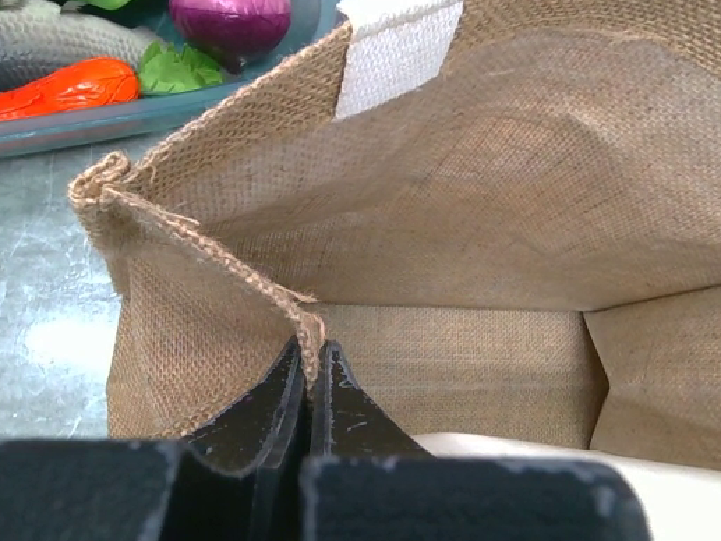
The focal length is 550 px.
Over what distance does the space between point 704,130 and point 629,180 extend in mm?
32

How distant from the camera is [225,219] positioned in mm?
162

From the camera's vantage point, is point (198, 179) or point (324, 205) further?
point (324, 205)

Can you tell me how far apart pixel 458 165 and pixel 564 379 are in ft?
0.640

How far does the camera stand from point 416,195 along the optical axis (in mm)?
233

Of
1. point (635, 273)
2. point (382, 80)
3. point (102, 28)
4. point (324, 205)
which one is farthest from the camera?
point (102, 28)

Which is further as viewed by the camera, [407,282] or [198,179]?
[407,282]

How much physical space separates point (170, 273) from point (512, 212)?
0.544 ft

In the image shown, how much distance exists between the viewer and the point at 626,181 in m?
0.227

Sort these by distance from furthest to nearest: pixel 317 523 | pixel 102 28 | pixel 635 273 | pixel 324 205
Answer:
pixel 102 28, pixel 635 273, pixel 324 205, pixel 317 523

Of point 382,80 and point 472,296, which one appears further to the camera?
point 472,296

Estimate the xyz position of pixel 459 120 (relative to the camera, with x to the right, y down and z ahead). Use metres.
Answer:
(0.034, -0.052, 0.192)

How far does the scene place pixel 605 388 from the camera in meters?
0.355

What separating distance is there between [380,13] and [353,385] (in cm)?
8.3

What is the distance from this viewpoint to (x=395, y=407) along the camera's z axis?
320mm

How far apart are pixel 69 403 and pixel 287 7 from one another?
0.278 meters

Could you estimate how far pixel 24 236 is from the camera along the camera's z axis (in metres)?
0.322

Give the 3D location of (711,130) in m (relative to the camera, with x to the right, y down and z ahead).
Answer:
(0.127, -0.050, 0.201)

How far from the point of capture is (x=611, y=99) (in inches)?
7.62

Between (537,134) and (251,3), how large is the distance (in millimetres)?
213

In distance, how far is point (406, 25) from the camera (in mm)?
131

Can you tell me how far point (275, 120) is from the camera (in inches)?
5.33

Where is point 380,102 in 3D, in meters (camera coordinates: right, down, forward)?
(0.005, -0.046, 0.151)
